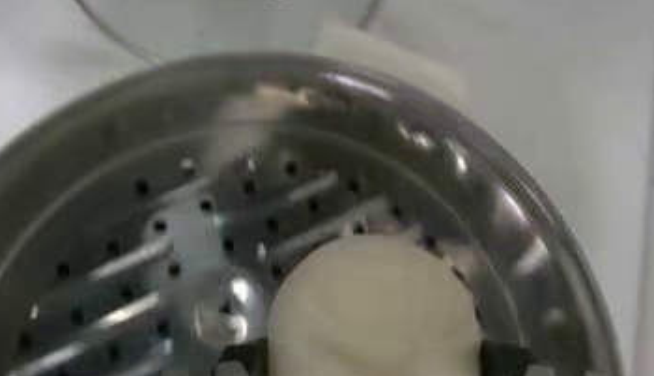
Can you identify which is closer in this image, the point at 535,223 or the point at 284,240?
the point at 535,223

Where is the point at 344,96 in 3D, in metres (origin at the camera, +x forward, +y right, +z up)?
(0.290, 0.008, 0.042)

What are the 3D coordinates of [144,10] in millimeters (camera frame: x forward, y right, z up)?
(502, -145, 141)

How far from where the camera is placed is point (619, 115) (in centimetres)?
56.7

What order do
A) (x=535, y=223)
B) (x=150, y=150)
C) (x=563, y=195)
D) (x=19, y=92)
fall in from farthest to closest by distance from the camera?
(x=563, y=195) > (x=19, y=92) > (x=150, y=150) > (x=535, y=223)

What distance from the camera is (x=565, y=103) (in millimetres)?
559

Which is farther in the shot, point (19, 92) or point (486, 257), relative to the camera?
point (19, 92)

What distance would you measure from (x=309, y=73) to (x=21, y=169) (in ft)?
0.405

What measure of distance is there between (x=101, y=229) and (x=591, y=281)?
232mm

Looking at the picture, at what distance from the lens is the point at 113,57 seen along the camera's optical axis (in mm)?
489

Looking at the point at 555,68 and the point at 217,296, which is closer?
the point at 217,296

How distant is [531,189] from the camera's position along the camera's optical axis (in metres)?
0.283

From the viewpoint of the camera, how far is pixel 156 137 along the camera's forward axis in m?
0.304

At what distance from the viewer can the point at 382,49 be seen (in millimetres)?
314

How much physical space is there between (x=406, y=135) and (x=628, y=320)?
13.17 inches

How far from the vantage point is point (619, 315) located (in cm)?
51.3

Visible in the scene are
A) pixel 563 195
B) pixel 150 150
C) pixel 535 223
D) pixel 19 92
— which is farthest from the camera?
pixel 563 195

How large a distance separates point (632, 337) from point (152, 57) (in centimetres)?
45.7

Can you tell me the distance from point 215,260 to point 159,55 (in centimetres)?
24.4

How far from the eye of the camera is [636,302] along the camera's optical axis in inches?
20.48

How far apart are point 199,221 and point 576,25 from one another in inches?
17.28

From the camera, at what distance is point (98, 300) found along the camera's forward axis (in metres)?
0.295

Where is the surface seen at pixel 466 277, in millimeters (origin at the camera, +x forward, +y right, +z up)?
(323, 73, -47)
